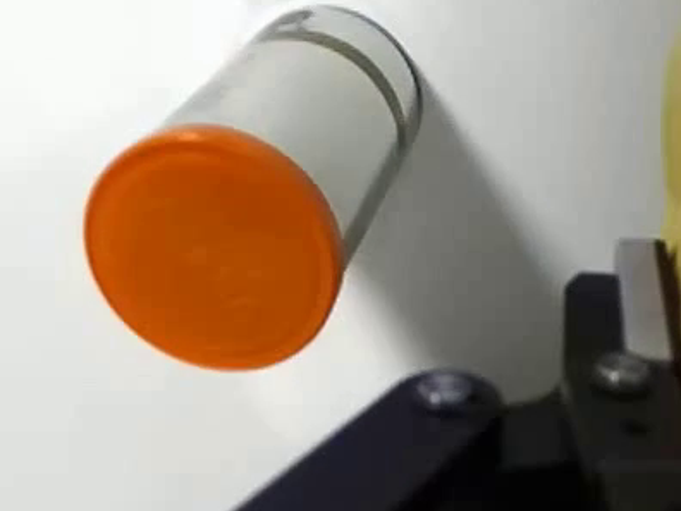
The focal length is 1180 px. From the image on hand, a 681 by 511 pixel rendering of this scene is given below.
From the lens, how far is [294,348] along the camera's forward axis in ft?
1.14

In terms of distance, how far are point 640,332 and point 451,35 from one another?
30.0 centimetres

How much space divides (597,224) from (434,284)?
7.2 cm

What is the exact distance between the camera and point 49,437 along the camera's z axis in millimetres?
572

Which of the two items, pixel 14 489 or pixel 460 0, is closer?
pixel 460 0

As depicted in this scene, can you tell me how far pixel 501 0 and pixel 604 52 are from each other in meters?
0.04

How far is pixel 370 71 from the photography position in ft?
1.31

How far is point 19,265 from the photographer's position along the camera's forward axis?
0.53 metres

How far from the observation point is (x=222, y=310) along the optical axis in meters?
0.35

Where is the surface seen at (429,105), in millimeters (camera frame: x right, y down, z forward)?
(34, -57, 441)

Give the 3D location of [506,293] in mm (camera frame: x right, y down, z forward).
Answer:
(67, 15, 468)

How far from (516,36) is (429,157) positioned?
5.9 centimetres

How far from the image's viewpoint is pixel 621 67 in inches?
16.32

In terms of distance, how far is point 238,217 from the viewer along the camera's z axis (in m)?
0.33

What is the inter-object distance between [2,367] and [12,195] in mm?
92

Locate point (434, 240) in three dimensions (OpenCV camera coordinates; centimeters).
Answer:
(3.8, -0.6, 46.7)

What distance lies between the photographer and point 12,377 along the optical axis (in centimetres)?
56.0

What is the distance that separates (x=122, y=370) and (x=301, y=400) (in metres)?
0.08

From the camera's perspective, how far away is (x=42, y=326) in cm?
54.1
